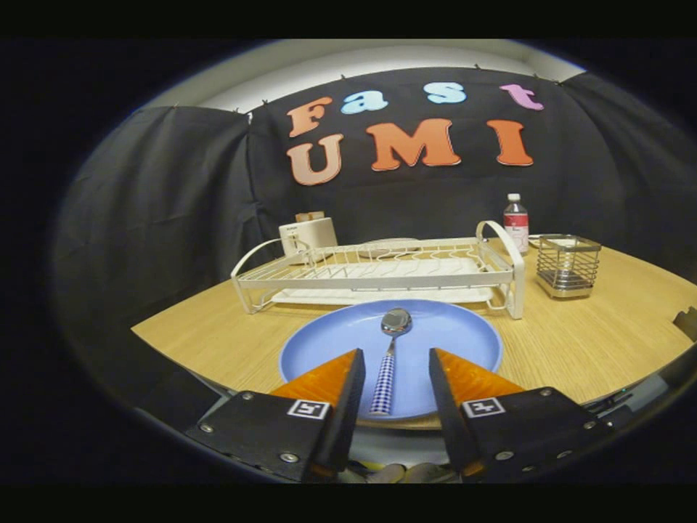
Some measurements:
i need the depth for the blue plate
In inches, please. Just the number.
8.0
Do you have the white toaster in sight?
Yes
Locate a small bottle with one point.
<516, 221>
